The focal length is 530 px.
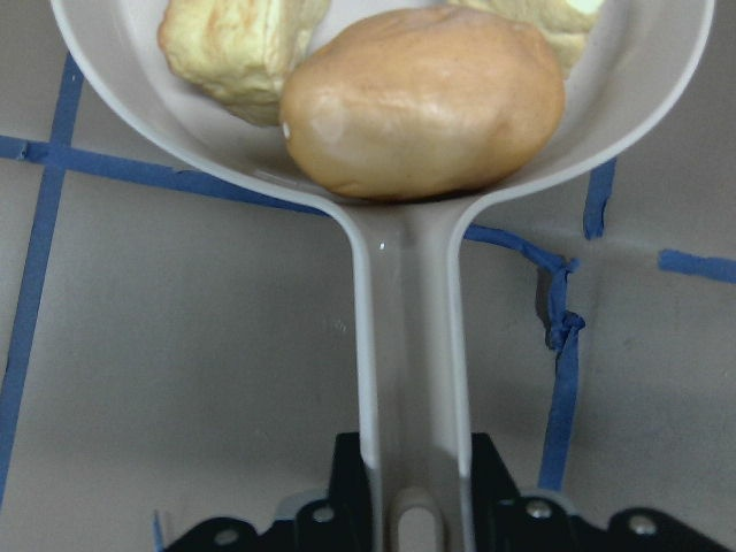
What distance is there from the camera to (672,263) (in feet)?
0.753

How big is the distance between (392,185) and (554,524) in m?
0.109

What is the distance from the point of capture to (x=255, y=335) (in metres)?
0.232

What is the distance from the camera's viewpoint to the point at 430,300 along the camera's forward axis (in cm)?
14.8

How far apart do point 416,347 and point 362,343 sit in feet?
0.049

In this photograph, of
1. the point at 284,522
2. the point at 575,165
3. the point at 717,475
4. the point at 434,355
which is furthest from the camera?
the point at 717,475

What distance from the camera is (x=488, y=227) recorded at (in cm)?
23.2

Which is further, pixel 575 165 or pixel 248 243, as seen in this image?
pixel 248 243

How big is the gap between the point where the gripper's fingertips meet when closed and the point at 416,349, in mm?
40

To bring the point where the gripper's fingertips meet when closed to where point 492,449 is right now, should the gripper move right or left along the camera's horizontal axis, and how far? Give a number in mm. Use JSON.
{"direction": "right", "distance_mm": 21}

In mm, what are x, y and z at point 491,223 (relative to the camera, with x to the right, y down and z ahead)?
(52, -24, 232)

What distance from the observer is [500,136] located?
16.9 centimetres

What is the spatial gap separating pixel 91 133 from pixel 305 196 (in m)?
0.136

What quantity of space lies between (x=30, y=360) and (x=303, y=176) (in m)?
0.149

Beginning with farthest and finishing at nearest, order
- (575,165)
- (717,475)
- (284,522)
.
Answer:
(717,475) > (575,165) > (284,522)

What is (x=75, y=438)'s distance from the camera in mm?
232

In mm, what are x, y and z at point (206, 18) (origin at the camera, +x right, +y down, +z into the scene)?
(-58, -92, 188)

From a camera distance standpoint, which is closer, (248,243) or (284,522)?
(284,522)

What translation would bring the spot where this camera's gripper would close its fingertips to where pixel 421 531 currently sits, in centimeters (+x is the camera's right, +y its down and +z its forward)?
(0.0, 0.8, -2.4)

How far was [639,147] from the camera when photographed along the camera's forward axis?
23.3cm

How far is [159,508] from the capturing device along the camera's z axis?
9.04 inches

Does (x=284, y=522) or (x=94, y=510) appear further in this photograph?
(x=94, y=510)

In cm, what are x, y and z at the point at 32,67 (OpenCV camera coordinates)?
(-15.3, -9.6, 24.1)

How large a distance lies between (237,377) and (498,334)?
11.5 cm

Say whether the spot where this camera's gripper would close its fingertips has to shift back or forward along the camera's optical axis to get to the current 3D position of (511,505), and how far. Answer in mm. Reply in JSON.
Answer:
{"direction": "back", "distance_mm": 45}

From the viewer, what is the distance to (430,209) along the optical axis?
0.520 feet

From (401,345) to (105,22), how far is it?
150 mm
